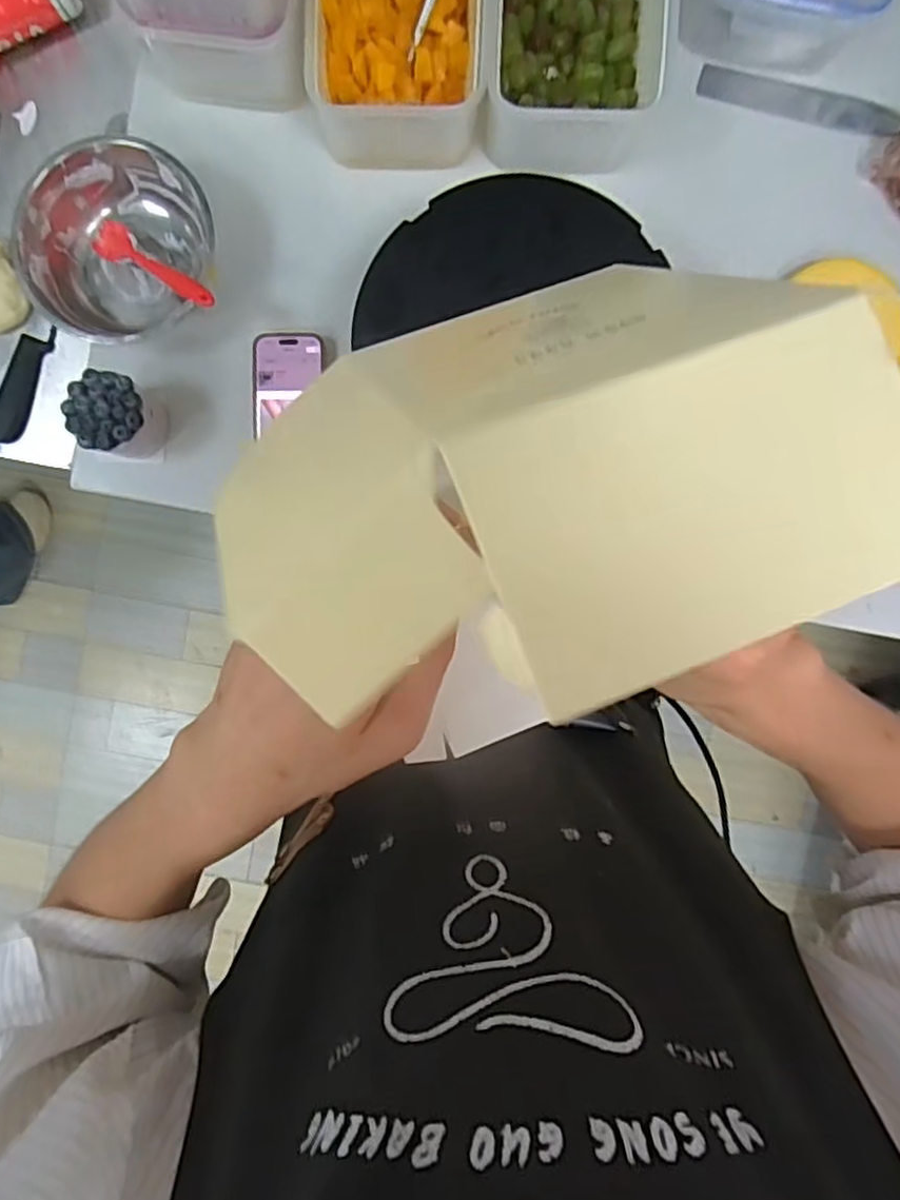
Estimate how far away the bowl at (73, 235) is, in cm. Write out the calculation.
Endpoints: (106, 134), (106, 340)
True size ~ 20.4 cm
Size in the image = 340 - 134 = 206 px
Focal length ~ 670 px
Distance = focal length * true size / size in the image = 670 * 20.4 / 206 = 66.3 cm
